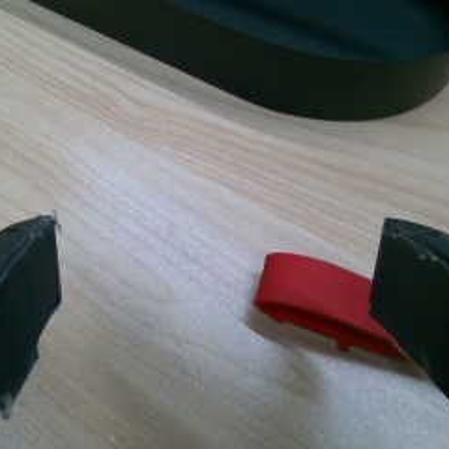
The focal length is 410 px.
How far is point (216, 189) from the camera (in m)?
0.15
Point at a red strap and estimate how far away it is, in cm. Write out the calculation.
Position in the image: (311, 294)
Endpoints: (326, 333), (351, 271)
Apparent size = sqrt((351 - 326)^2 + (333 - 271)^2) = 67 px
True size ≈ 2.0 cm
Depth = focal length * true size / apparent size = 410 * 2.0 / 67 = 12.2 cm
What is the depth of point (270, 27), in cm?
20.5
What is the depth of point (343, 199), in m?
0.15
